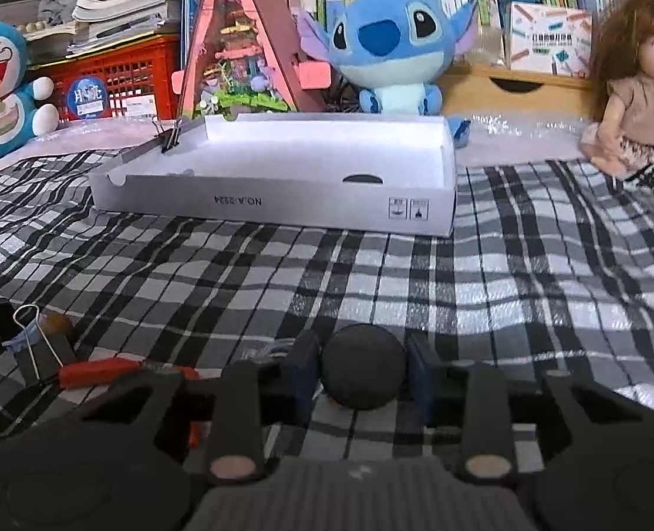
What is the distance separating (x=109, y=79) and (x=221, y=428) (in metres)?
0.738

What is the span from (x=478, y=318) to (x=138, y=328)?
0.596 ft

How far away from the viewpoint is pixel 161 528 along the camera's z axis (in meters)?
0.044

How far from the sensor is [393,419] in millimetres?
173

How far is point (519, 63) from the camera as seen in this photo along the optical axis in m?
0.505

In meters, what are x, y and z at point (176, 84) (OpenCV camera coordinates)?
(-0.218, -0.252, 0.557)

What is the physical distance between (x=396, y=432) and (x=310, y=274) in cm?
11.6

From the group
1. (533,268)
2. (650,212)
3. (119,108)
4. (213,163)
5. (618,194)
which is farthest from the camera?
(119,108)

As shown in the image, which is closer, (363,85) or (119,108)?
(363,85)

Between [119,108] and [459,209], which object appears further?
[119,108]

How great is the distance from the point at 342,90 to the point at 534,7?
0.291 meters

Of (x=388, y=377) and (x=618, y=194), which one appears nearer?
(x=388, y=377)

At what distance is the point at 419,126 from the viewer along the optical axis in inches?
18.35

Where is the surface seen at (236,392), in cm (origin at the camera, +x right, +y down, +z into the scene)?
(-1.8, 2.5, 8.2)

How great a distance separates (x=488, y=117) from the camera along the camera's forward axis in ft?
1.730

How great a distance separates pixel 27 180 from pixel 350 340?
0.506 meters

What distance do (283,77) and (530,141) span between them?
314 millimetres

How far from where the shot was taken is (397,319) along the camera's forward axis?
0.222 meters

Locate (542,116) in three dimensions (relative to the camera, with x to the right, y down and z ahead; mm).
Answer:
(287, -198, 511)

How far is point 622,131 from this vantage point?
16.40 inches

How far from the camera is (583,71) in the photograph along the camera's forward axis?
483 mm

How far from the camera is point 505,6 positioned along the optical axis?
1.689ft

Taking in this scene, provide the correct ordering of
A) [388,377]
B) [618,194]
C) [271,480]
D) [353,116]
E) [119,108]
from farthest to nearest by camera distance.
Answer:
[119,108], [353,116], [618,194], [388,377], [271,480]
